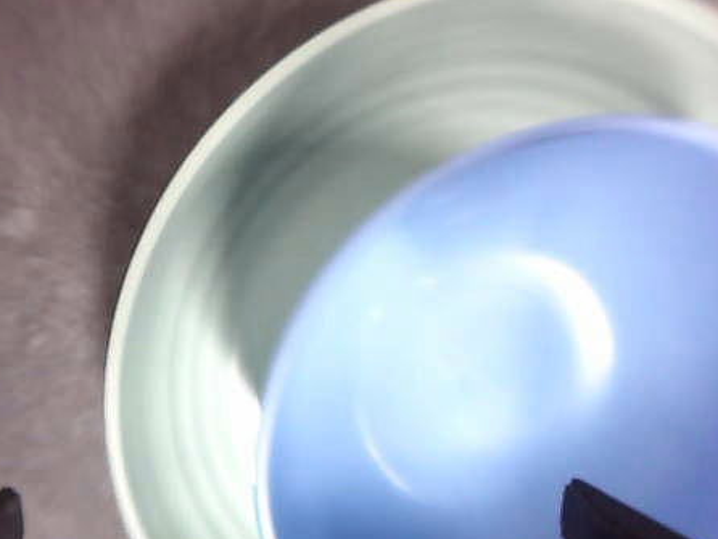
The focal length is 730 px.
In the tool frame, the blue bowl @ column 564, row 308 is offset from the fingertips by 7 centimetres right, 1 centimetre up and 8 centimetres forward.
